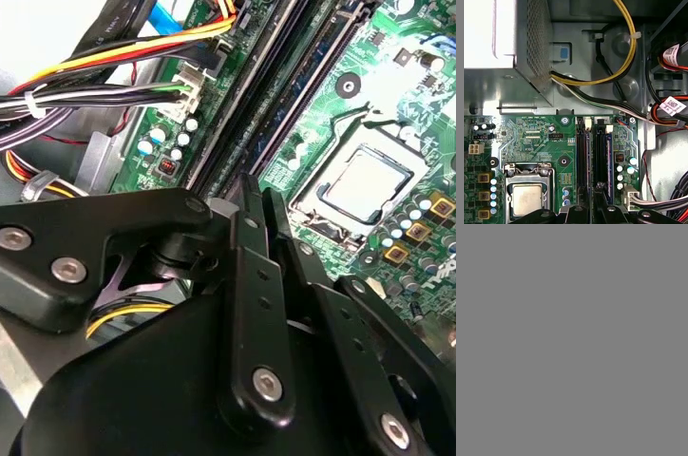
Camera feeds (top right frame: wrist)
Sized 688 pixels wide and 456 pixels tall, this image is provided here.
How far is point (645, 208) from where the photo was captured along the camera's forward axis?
17.4 cm

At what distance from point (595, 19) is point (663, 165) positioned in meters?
0.187

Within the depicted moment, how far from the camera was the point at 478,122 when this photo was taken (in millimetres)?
211

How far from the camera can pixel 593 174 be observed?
0.203m

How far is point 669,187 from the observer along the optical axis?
22.8 centimetres

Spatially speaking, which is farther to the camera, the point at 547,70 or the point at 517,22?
the point at 547,70

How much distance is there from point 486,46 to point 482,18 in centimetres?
1.1

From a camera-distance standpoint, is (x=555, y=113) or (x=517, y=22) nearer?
(x=517, y=22)

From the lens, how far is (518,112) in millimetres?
218

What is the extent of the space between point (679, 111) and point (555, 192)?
0.475 feet

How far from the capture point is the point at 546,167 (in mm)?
207

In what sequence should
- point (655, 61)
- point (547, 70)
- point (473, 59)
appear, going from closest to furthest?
point (473, 59) < point (547, 70) < point (655, 61)

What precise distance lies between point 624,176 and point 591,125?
0.208 feet

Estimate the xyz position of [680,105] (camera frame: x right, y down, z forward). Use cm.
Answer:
(7.3, -0.5, 13.8)

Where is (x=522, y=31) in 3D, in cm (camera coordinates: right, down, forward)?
(-2.3, -3.4, 8.5)

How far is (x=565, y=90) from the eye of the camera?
0.227 meters

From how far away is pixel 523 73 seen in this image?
0.086 meters

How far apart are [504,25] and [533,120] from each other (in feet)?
0.481

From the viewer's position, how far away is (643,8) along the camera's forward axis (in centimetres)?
20.3

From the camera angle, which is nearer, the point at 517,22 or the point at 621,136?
the point at 517,22

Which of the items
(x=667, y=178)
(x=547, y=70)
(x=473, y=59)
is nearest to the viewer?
(x=473, y=59)

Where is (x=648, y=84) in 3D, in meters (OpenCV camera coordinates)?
(0.059, -0.022, 0.161)

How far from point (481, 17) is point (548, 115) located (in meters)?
0.146
